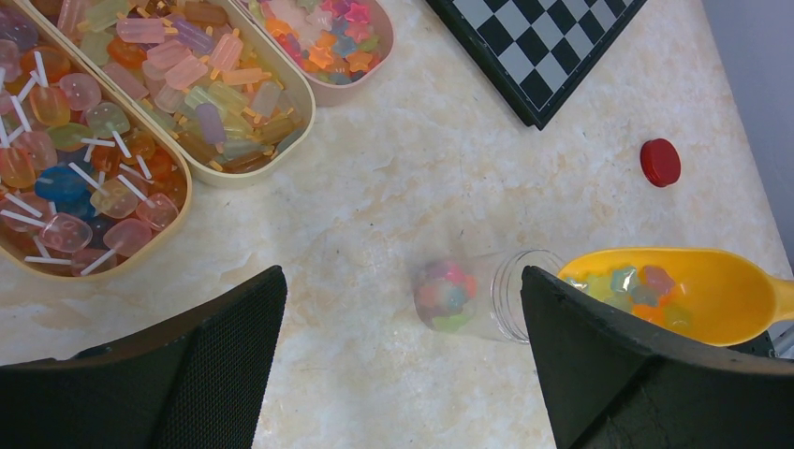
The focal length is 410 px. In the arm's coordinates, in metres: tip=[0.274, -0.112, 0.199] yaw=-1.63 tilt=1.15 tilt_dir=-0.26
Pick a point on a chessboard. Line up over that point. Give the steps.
Chessboard: at (536, 42)
Going straight down, the gripper lands at: (306, 301)
Offset right in the picture ≈ 0.228 m
Offset up in the picture ≈ 0.282 m
Picture right, in the arm's axes = (cos(yaw), sin(yaw)) = (cos(-1.63), sin(-1.63)) = (-0.059, -0.998)
Picture up, in the arm's axes = (-sin(yaw), cos(yaw)) = (0.998, -0.059)
Move = offset right × picture right + offset up × picture up = 0.228 × (-0.059, -0.998) + 0.282 × (0.998, -0.059) = (0.268, -0.244) m
Target = tip + move = (0.274, -0.112) + (0.268, -0.244) = (0.542, -0.356) m
Length of the move = √(0.268² + (-0.244)²) = 0.362 m
Lined up before the move (within 0.02 m)? 0.362 ≥ 0.02, so no
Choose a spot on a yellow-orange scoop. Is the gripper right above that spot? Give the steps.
Yellow-orange scoop: at (737, 299)
Going straight down, the gripper lands at: (306, 301)
Offset right in the picture ≈ 0.223 m
Offset up in the picture ≈ -0.004 m
Picture right, in the arm's axes = (cos(yaw), sin(yaw)) = (cos(-1.63), sin(-1.63)) = (-0.059, -0.998)
Picture up, in the arm's axes = (-sin(yaw), cos(yaw)) = (0.998, -0.059)
Move = offset right × picture right + offset up × picture up = 0.223 × (-0.059, -0.998) + (-0.004) × (0.998, -0.059) = (-0.017, -0.222) m
Target = tip + move = (0.274, -0.112) + (-0.017, -0.222) = (0.257, -0.334) m
Length of the move = √((-0.017)² + (-0.222)²) = 0.223 m
Lined up (within 0.02 m)? 0.223 ≥ 0.02, so no
